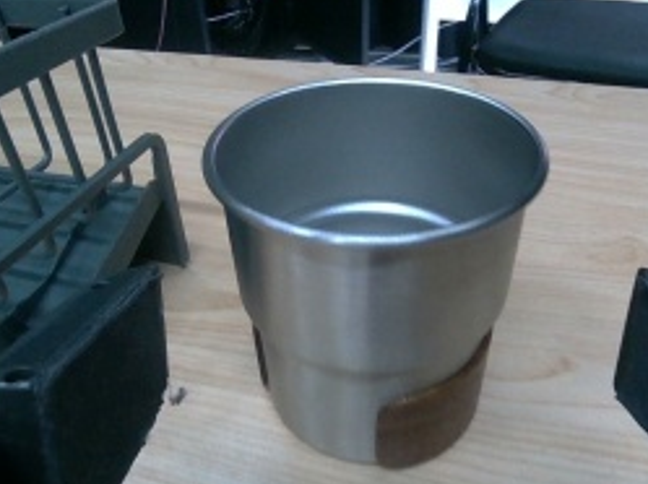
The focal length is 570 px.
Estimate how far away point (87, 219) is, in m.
0.194
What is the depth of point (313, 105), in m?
0.159
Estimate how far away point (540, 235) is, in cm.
24.0
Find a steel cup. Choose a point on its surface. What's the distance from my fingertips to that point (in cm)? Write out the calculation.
Where the fingertips would meet: pixel (379, 305), depth ≈ 11.2 cm
Steel cup: pixel (376, 266), depth ≈ 10.6 cm
Ahead = object depth - fingertip depth = 10.6 - 11.2 = -0.6 cm
Right of the fingertips ≈ -0.1 cm
Down from the fingertips ≈ -0.8 cm
Distance = √(ahead² + right² + down²) = √((-0.6)² + (-0.1)² + (-0.8)²) = 1.0 cm
